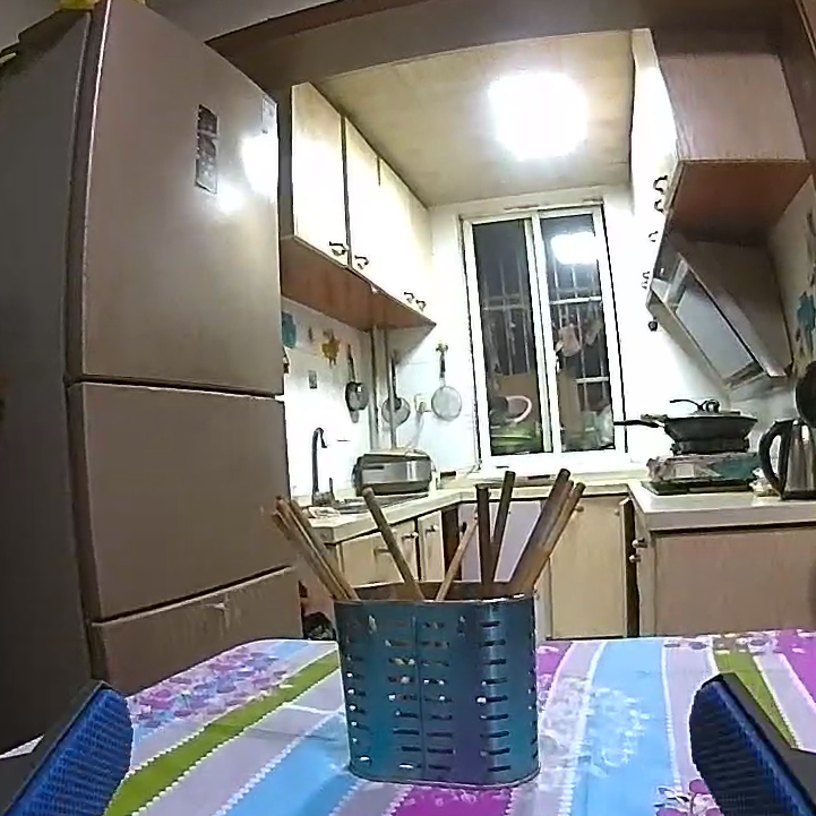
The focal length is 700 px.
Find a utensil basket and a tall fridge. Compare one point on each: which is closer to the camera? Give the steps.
Utensil basket: at (439, 679), depth ≈ 46.8 cm
Tall fridge: at (100, 220), depth ≈ 92.9 cm
Comparison: 46.8 < 92.9
Closer: utensil basket
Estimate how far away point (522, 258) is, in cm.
360.6
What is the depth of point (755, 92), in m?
1.45
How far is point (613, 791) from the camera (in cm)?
42.5
